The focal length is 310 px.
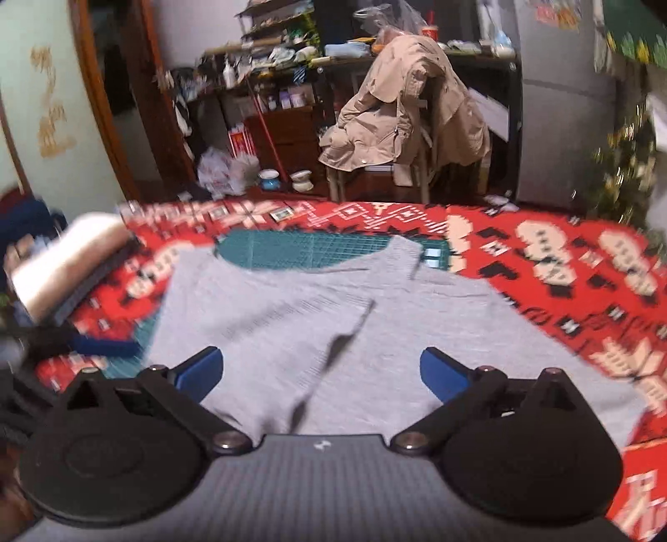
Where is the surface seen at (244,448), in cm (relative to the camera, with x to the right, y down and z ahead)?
(-1.4, 3.3, 5.2)

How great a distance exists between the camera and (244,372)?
230 mm

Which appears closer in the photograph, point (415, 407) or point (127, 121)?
point (415, 407)

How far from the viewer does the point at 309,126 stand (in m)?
1.641

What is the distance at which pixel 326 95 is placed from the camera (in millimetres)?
1385

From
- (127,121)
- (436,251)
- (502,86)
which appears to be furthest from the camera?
(127,121)

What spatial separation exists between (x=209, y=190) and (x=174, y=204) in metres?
1.596

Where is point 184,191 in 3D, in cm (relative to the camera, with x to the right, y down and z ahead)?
(-104.6, -64.8, 216.6)

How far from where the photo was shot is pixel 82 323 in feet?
1.096

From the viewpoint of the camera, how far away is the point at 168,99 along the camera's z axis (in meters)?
1.722

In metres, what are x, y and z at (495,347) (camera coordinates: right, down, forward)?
(0.131, 0.054, 0.203)

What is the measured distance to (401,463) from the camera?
48 mm

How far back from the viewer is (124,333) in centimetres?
30.4

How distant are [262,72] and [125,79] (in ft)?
6.018

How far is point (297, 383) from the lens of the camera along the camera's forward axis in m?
0.215

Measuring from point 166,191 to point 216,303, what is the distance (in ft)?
8.166

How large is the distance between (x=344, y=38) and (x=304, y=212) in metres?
1.386

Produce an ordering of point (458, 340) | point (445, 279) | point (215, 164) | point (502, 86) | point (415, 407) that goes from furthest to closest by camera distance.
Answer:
1. point (215, 164)
2. point (502, 86)
3. point (445, 279)
4. point (458, 340)
5. point (415, 407)

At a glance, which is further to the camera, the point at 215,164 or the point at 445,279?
the point at 215,164

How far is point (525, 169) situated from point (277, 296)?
4.686 ft

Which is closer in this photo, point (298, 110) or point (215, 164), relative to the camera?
point (298, 110)

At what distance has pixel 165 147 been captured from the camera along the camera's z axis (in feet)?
7.875

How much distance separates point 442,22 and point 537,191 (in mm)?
978
